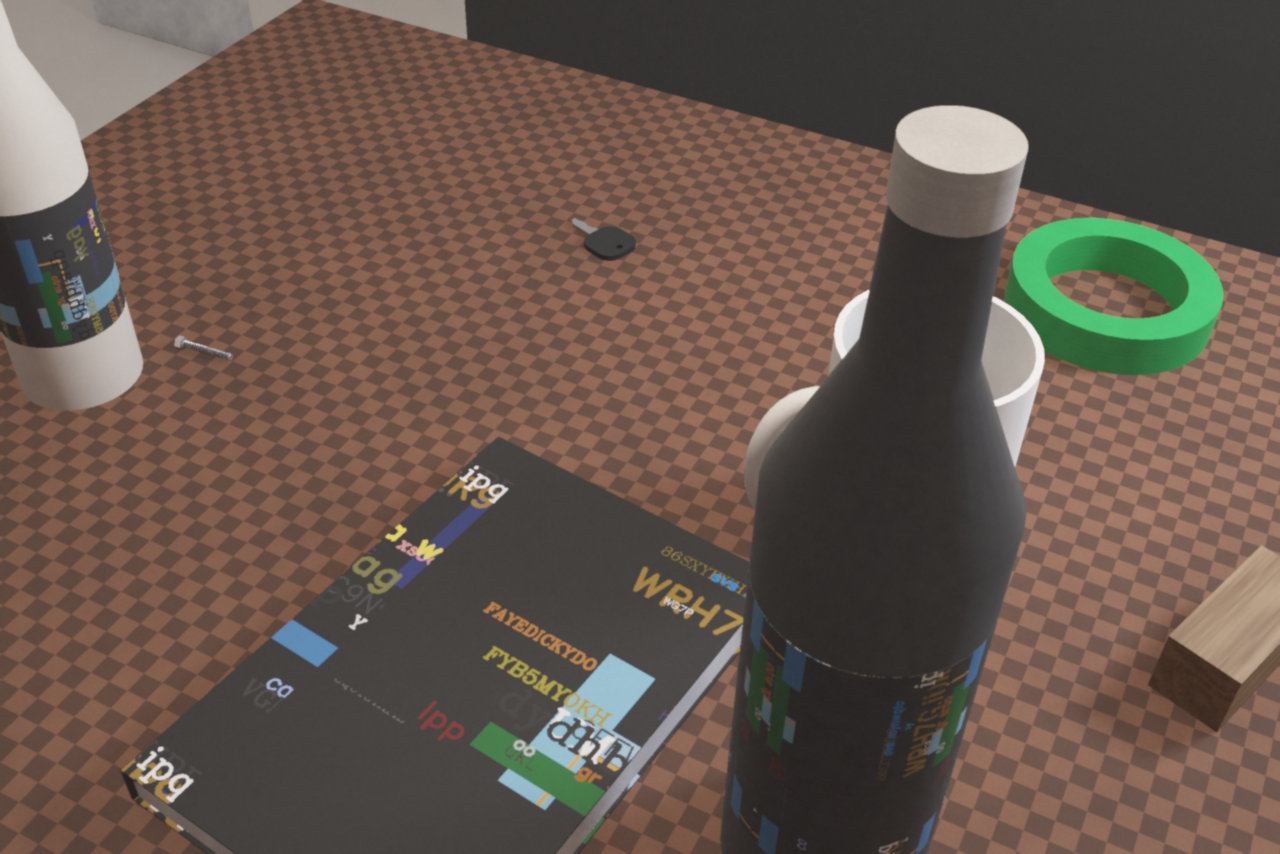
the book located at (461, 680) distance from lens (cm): 55.0
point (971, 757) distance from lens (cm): 55.2
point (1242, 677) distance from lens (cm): 54.3
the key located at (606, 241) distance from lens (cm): 80.4
